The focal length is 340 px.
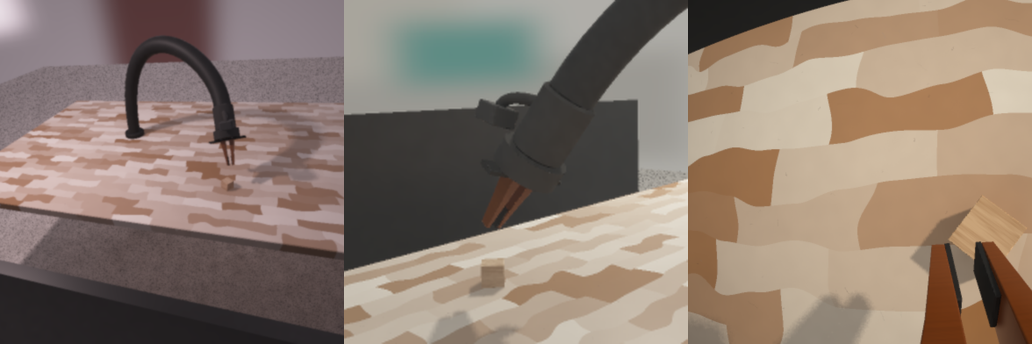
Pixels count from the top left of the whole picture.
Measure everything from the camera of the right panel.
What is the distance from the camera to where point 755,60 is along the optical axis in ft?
0.965

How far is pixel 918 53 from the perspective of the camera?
229mm

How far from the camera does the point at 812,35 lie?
273 mm

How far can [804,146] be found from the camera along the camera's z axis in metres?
0.247

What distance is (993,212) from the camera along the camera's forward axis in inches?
6.23

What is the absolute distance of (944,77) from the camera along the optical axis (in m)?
0.217

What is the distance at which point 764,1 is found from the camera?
2.201ft

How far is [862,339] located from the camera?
0.196m

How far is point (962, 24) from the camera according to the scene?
22.1 cm
